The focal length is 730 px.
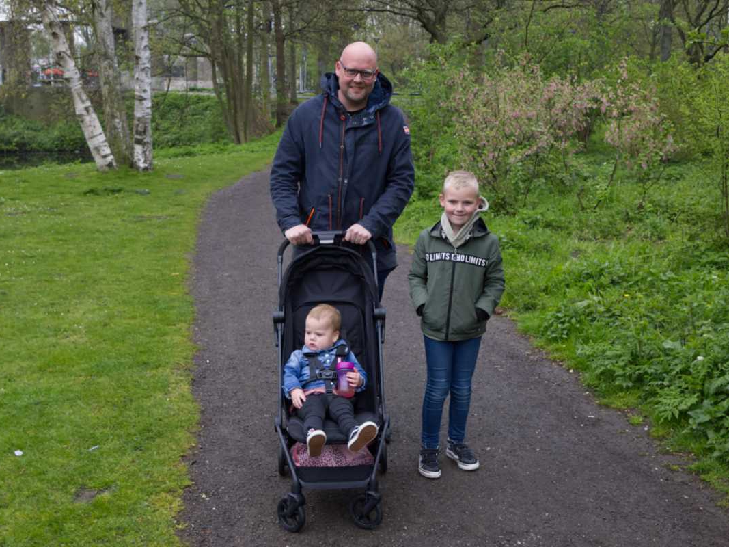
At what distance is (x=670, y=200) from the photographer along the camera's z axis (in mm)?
11166

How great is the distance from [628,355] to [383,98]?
3.13 meters

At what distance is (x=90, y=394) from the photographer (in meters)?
5.88

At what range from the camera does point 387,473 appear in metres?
4.66

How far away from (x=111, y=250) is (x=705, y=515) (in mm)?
9671

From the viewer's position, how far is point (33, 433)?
16.8ft

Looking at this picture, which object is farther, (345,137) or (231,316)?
(231,316)

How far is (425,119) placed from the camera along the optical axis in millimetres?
16291

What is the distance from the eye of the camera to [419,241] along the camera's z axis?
15.0 feet

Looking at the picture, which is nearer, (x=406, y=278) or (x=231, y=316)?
(x=231, y=316)

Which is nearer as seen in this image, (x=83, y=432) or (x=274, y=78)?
(x=83, y=432)

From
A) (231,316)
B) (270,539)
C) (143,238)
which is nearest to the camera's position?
(270,539)

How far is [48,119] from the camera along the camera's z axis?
45.7 m

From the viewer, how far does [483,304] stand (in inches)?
172

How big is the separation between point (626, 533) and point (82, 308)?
6530 millimetres

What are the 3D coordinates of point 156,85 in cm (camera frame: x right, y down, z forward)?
(-1701, -1531, 5969)

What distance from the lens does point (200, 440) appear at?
5.10 m

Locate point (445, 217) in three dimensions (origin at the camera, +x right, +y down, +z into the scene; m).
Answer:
(0.49, -0.34, 4.46)

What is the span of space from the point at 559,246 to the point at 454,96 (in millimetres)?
5182

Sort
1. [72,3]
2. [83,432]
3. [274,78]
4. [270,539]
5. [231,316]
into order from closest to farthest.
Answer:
[270,539] < [83,432] < [231,316] < [72,3] < [274,78]

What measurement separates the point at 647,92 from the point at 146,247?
8.34 meters

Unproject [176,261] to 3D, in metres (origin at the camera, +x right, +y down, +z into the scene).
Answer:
(-2.81, -0.18, 10.94)

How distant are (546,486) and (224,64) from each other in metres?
30.5
